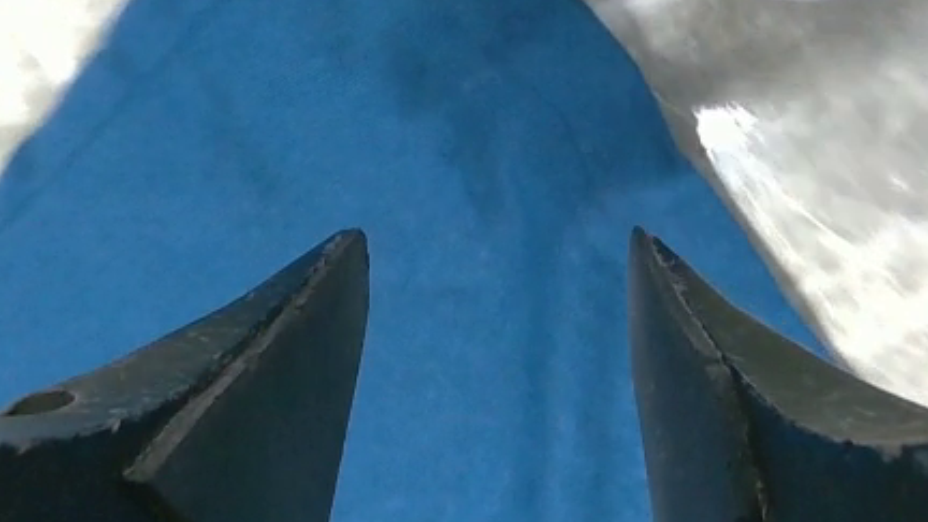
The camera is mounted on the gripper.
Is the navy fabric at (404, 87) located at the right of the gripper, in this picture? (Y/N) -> N
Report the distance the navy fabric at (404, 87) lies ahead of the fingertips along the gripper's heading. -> 1.5in
